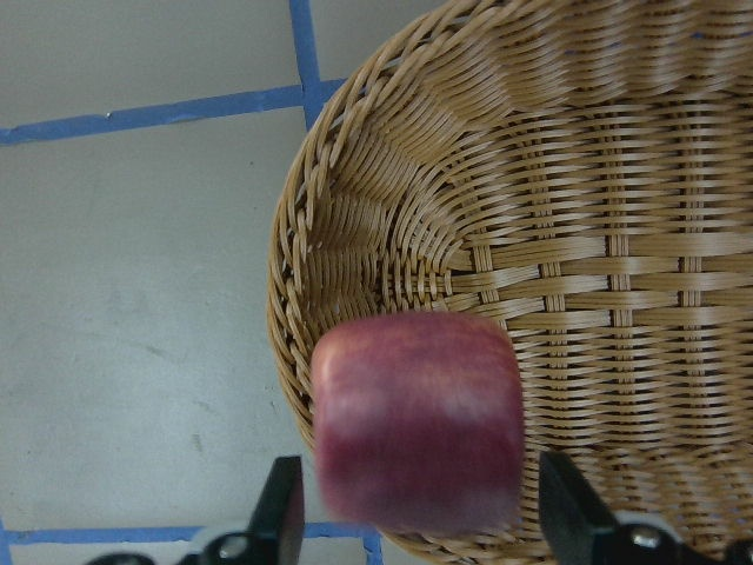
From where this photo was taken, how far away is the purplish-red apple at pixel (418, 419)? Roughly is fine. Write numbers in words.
eighteen centimetres
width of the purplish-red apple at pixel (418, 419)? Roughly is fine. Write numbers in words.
seven centimetres
